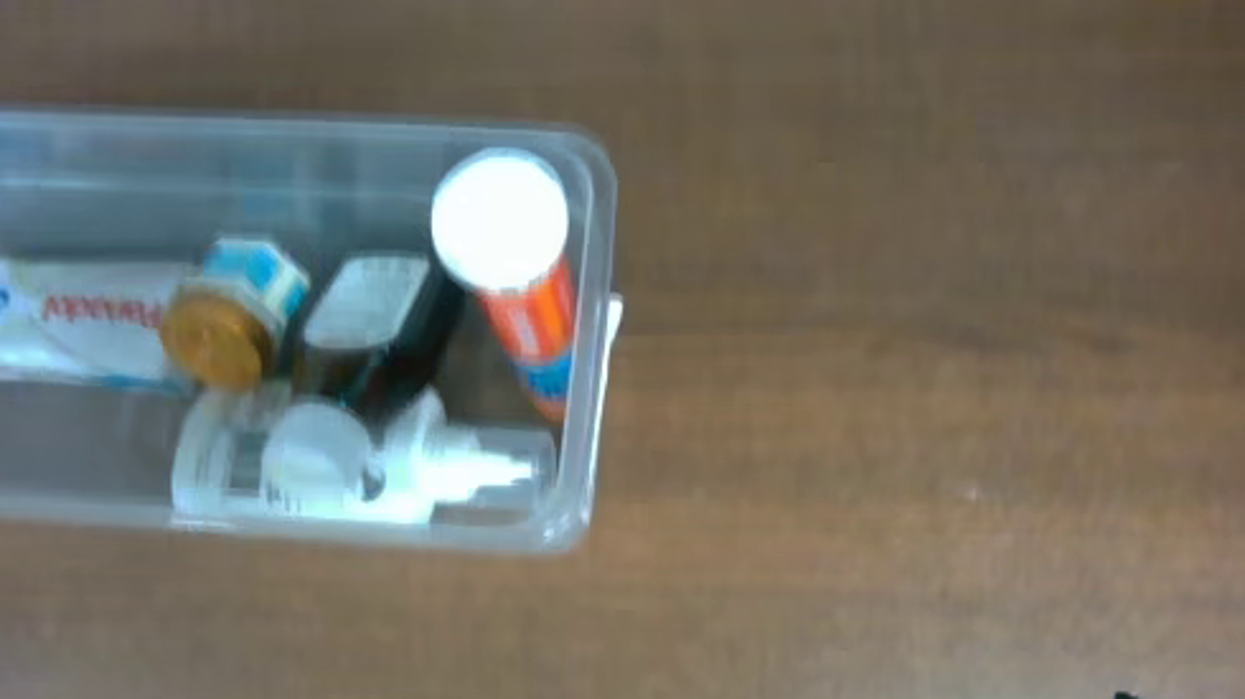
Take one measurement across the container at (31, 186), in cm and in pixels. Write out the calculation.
True span ~ 14.8 cm
Opposite edges: (215, 531), (232, 117)
Span in the image = sqrt((232 - 215)**2 + (531 - 117)**2) = 414 px
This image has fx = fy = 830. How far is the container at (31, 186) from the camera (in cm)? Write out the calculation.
Distance from the camera = focal length * true span / span in the image = 830 * 14.8 / 414 = 29.7 cm
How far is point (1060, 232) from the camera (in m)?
0.348
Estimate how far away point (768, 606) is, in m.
0.319
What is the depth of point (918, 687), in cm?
30.8
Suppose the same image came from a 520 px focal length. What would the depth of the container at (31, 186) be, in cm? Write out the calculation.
Distance from the camera = focal length * true span / span in the image = 520 * 14.8 / 414 = 18.6 cm
